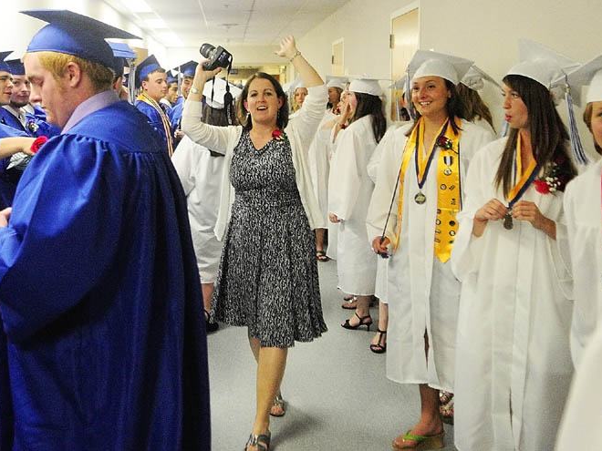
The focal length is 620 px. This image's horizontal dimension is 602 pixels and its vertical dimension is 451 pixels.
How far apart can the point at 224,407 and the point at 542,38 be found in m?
2.54

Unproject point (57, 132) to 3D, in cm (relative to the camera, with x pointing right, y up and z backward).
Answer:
(-144, 55, -366)

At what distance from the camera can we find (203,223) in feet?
13.9

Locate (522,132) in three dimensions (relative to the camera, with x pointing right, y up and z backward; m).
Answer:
(0.84, 0.35, -2.37)

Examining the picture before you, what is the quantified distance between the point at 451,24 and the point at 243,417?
10.4 ft

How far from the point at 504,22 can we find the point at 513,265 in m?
2.02

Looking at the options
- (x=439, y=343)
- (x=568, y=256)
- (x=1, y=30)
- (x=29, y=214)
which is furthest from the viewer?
(x=1, y=30)

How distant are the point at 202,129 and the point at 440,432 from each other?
1738 millimetres

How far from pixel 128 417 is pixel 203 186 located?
2700 millimetres

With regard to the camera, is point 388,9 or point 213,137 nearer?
point 213,137

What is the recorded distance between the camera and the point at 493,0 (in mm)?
3860

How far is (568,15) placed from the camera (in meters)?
3.04

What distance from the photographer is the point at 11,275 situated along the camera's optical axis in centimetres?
137

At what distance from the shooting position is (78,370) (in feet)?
4.93

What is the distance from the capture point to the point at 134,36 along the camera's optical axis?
1.74 metres

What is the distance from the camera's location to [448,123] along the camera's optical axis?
277cm

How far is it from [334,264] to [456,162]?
3611 mm

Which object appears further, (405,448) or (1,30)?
(1,30)

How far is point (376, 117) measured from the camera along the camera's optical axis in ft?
14.4

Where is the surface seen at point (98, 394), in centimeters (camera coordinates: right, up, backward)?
(-50, -42, -152)

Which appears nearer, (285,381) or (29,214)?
(29,214)

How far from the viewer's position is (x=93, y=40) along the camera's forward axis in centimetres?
160

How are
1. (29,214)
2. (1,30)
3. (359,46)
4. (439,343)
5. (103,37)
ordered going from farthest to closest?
(359,46) > (1,30) > (439,343) > (103,37) > (29,214)
